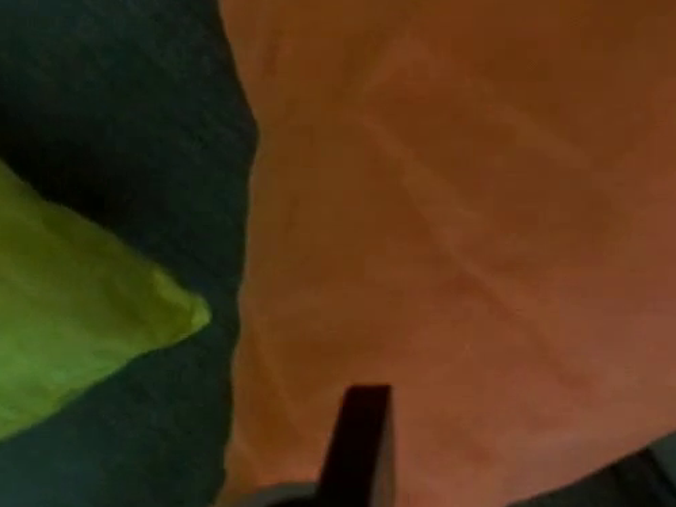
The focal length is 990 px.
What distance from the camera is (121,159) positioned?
1.662 ft

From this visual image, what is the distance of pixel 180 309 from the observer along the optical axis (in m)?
0.430

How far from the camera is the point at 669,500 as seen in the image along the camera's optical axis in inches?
14.37

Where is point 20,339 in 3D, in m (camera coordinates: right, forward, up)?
(-0.120, 0.401, -0.033)

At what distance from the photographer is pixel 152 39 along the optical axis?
19.17 inches

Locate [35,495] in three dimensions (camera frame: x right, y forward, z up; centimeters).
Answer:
(-16.4, 57.2, -13.4)

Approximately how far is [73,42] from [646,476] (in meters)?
0.325

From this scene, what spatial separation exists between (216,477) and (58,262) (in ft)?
0.628

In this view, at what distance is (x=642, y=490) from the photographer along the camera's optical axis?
1.227ft

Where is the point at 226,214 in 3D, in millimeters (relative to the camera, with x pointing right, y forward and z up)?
(-55, 516, 19)

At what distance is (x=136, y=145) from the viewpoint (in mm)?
504

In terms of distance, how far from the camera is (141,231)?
51.8 centimetres

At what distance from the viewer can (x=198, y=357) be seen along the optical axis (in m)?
0.543

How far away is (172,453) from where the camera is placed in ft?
1.818
